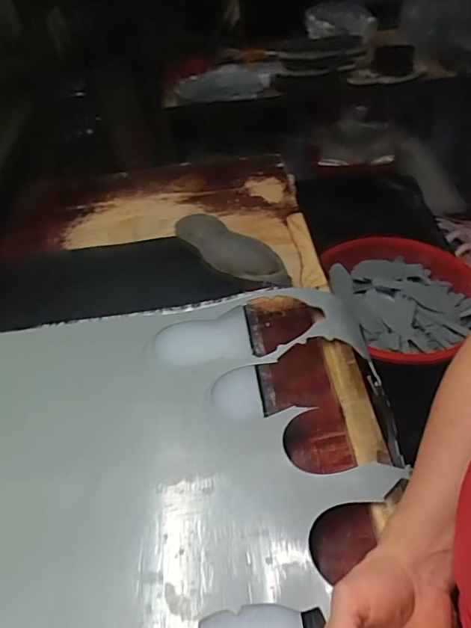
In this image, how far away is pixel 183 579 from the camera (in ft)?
1.290

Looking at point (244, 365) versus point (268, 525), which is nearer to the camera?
point (268, 525)

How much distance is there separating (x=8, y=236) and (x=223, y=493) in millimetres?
588

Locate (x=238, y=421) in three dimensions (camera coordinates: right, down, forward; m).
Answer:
(0.004, 0.112, 0.498)

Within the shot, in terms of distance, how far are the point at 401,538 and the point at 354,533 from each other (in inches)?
4.27

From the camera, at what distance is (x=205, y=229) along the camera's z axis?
72.7 cm

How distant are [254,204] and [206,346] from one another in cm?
34.1

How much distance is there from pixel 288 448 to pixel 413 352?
56.6cm

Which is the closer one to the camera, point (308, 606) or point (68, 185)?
point (308, 606)

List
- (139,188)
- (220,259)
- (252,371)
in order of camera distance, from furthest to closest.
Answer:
(139,188)
(220,259)
(252,371)

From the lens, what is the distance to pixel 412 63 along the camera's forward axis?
1.583m

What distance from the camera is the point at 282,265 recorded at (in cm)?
67.3

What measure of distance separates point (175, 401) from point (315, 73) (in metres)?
1.228

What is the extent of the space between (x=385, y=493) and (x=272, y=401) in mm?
154

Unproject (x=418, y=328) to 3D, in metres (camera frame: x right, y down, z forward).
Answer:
(0.386, 0.031, 1.005)

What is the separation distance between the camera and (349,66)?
147.0 centimetres

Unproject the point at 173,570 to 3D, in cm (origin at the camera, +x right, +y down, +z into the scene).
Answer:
(-5.2, 21.5, 39.8)

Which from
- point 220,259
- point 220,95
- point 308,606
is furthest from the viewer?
point 220,95

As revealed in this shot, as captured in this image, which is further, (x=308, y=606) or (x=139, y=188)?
(x=139, y=188)

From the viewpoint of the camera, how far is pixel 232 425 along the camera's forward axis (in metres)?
0.496

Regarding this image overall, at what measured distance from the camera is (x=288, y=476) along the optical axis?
17.48 inches

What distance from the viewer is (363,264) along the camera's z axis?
117.0cm

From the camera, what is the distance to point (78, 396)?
52.2 cm
